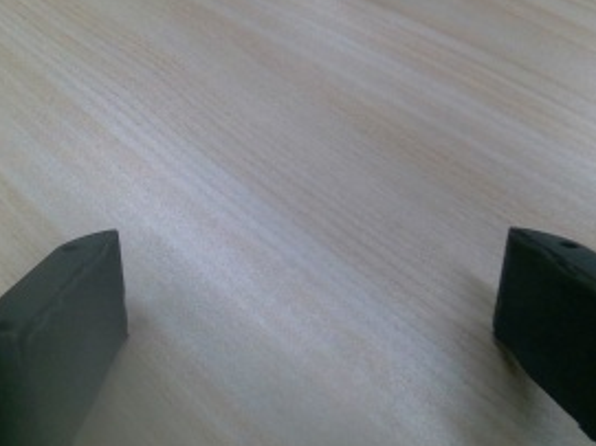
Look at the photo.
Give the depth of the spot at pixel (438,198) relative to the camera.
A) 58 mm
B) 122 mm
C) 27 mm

B) 122 mm

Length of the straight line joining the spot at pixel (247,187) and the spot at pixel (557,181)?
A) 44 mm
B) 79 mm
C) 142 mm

B) 79 mm

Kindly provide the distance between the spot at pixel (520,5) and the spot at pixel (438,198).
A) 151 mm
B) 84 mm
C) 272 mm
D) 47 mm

B) 84 mm

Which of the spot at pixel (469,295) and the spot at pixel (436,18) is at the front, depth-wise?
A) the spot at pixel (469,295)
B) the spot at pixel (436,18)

A) the spot at pixel (469,295)

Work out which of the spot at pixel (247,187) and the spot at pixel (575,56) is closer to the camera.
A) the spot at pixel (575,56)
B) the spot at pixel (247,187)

B) the spot at pixel (247,187)

